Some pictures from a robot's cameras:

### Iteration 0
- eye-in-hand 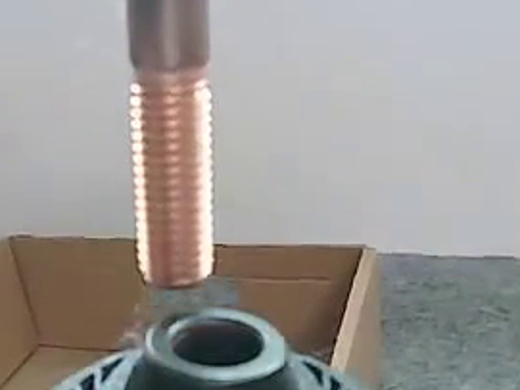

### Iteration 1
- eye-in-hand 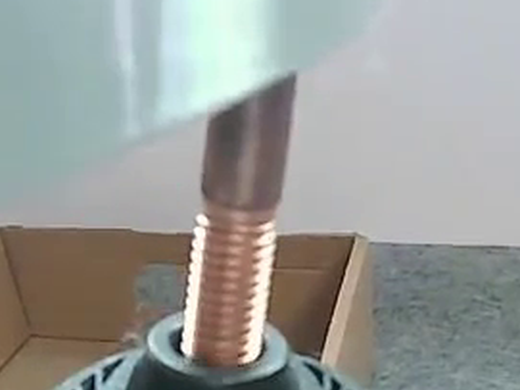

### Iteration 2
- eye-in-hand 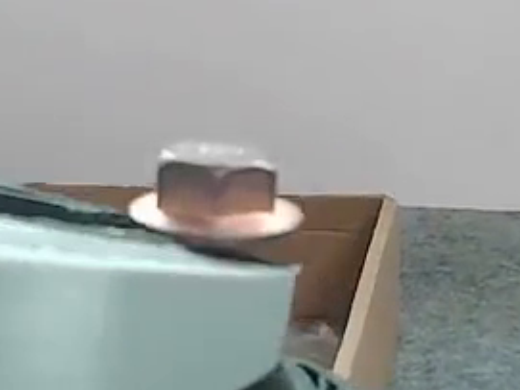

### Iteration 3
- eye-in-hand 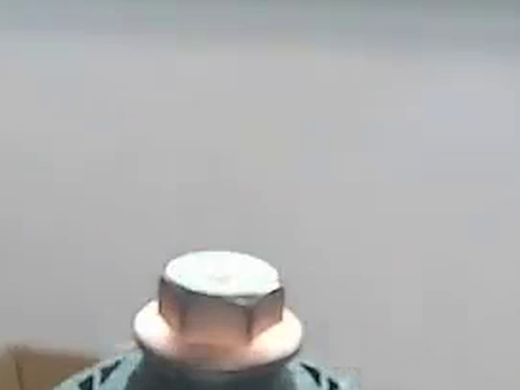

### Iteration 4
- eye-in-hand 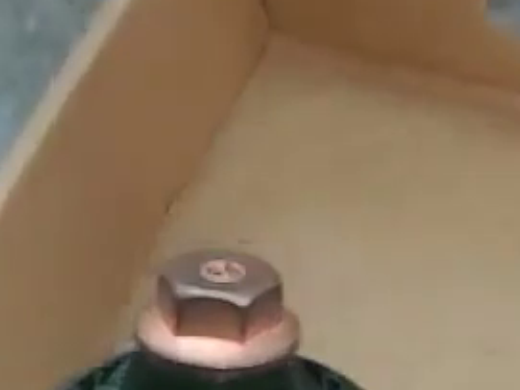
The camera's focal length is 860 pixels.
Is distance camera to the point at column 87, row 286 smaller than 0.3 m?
Yes
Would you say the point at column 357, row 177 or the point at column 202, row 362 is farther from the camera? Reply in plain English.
That's the point at column 357, row 177.
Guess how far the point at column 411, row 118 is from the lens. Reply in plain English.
Looks like 0.245 m.
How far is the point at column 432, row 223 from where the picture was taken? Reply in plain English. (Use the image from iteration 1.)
I'd estimate 0.480 m.
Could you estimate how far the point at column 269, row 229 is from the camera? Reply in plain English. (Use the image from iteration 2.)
I'd say 0.101 m.
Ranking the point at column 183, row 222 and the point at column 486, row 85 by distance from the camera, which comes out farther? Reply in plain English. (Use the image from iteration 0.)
Farther: the point at column 486, row 85
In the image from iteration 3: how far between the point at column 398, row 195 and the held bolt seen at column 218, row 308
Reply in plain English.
Approximately 0.369 m.
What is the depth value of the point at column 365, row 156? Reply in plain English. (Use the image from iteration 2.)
0.472 m from the camera.
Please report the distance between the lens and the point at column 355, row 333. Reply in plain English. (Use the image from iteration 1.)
The point at column 355, row 333 sits about 0.341 m away.
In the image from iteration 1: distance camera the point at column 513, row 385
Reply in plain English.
Its depth is about 0.379 m.
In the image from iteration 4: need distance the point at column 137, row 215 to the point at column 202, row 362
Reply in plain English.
Just about 0.124 m.
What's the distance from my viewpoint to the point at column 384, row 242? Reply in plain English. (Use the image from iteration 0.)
I'd say 0.492 m.
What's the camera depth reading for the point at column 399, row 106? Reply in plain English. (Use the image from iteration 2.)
Somewhere near 0.453 m.
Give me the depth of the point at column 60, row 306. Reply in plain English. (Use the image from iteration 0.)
Its depth is about 0.440 m.
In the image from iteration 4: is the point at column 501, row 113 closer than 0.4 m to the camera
Yes
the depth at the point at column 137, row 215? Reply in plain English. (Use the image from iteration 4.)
The camera is 0.226 m from the point at column 137, row 215.
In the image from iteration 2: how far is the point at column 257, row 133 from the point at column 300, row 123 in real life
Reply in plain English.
About 0.025 m, straight-line.
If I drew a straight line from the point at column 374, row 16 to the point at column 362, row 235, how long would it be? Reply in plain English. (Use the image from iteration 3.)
Best guess: 0.121 m.
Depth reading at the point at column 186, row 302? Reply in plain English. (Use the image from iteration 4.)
Maybe 0.108 m.
